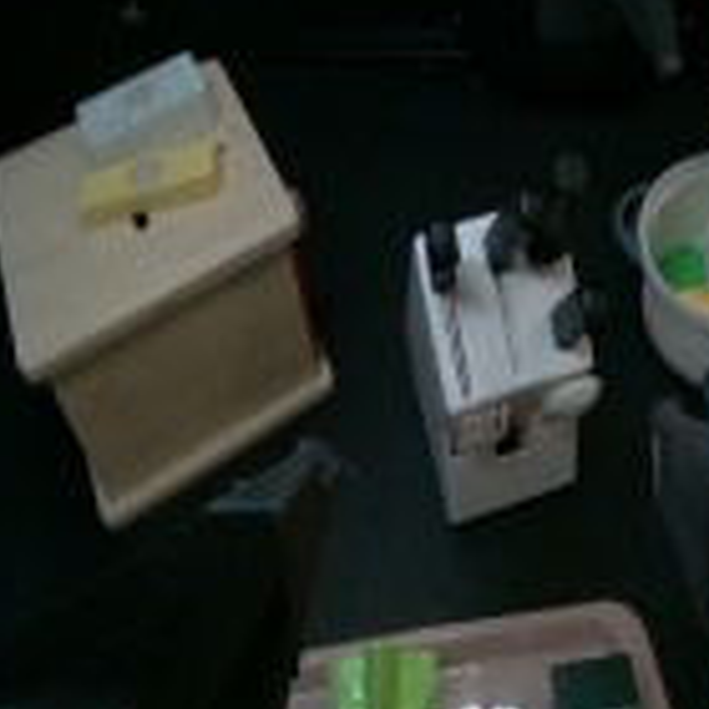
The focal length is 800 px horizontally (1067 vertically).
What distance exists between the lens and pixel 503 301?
15.54 inches

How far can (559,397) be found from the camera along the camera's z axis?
0.39 metres

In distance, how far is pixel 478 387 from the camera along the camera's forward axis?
0.38 m

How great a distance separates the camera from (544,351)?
1.259 ft

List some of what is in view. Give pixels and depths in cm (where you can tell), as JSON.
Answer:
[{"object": "wooden box", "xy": [159, 296]}, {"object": "white knife block", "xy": [508, 362], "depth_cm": 38.5}]
